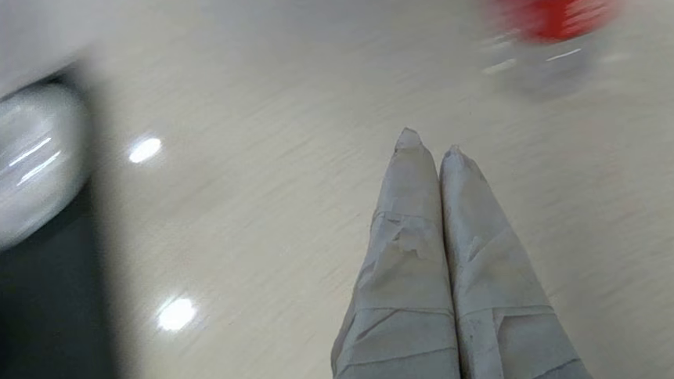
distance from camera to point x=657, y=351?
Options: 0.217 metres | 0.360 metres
0.217 metres
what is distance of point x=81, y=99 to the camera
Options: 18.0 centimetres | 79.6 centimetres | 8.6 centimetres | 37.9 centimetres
37.9 centimetres
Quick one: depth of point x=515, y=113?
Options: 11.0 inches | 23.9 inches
11.0 inches
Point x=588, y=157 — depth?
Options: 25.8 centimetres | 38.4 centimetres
25.8 centimetres
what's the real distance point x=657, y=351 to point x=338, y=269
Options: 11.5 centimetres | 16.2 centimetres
16.2 centimetres
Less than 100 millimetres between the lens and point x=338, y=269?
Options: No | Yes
No
